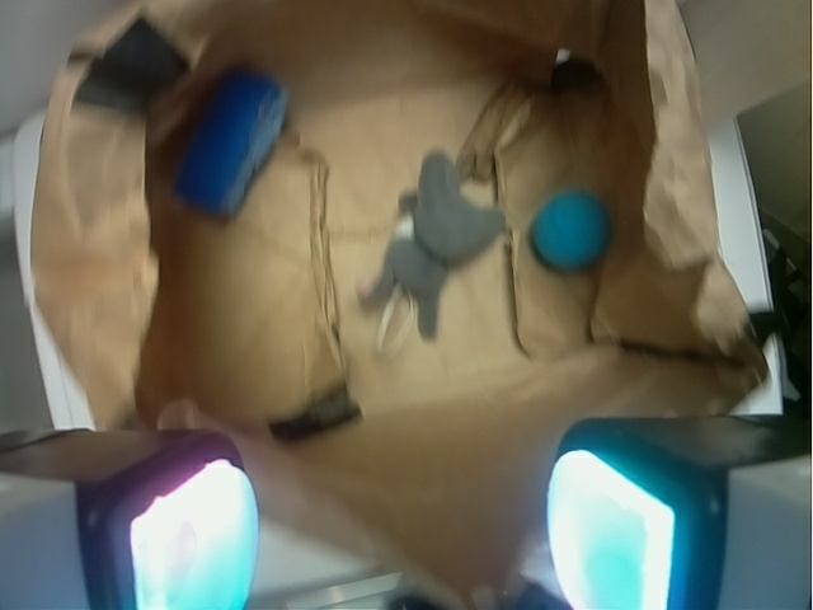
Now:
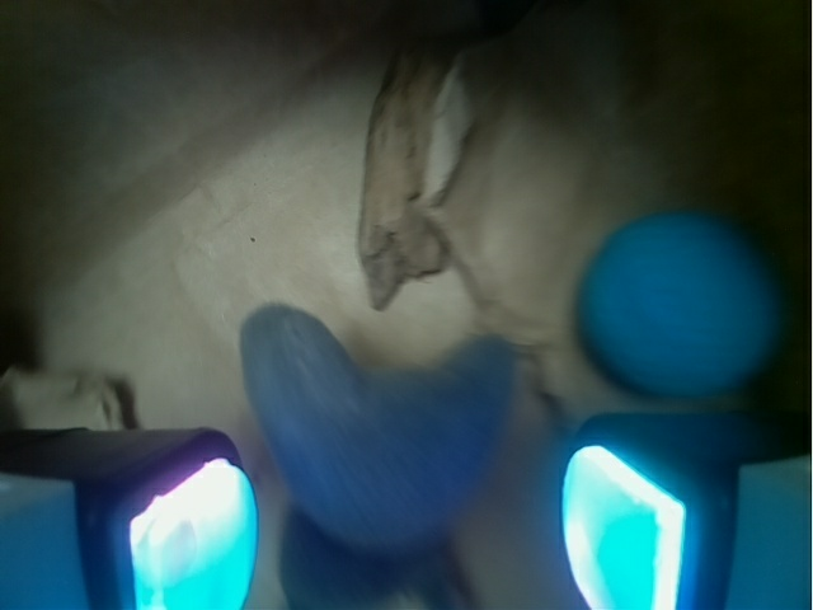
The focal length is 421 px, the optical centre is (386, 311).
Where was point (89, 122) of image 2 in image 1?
[373, 49]
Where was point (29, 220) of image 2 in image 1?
[321, 75]
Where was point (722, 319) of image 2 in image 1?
[585, 234]
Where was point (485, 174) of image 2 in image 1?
[522, 151]
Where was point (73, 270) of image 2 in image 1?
[324, 107]
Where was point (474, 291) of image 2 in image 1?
[496, 197]
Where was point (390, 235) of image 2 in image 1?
[474, 157]
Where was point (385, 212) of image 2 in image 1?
[477, 146]
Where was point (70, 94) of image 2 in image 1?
[375, 34]
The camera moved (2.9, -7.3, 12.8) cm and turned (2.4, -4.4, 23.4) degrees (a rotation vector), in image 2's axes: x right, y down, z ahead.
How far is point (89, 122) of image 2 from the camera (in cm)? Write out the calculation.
In image 1: (373, 49)
Lens distortion: too large to triangulate
Depth by eye ≈ 9.6 cm
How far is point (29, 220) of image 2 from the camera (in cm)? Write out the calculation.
In image 1: (321, 75)
Lens distortion: too large to triangulate
Depth by eye ≈ 10.2 cm
